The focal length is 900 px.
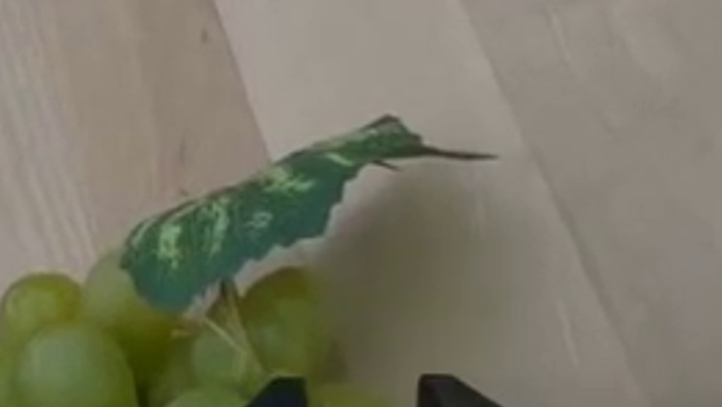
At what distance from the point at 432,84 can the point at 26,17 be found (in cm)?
11.4

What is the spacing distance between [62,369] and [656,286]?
0.095 meters

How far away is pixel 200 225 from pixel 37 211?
0.092 m

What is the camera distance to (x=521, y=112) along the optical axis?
163 mm

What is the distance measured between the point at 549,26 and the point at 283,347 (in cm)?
7.4

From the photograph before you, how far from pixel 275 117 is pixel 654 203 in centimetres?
7.6

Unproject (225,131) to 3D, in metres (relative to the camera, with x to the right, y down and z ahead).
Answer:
(-0.029, -0.015, 0.189)

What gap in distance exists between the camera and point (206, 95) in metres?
0.193

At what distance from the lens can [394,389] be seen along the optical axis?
6.31 inches

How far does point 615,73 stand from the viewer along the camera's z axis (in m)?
0.157

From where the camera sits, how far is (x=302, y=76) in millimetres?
184

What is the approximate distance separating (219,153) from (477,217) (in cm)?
5.8

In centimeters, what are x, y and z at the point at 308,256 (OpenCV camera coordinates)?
(-1.1, 1.0, 17.4)

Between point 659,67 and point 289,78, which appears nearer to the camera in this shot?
point 659,67

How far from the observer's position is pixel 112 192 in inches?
7.83

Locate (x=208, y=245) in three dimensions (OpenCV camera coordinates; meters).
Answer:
(-0.023, 0.006, 0.131)

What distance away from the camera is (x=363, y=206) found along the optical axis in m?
0.172

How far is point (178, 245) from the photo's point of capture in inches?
5.21

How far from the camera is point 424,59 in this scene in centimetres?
17.3
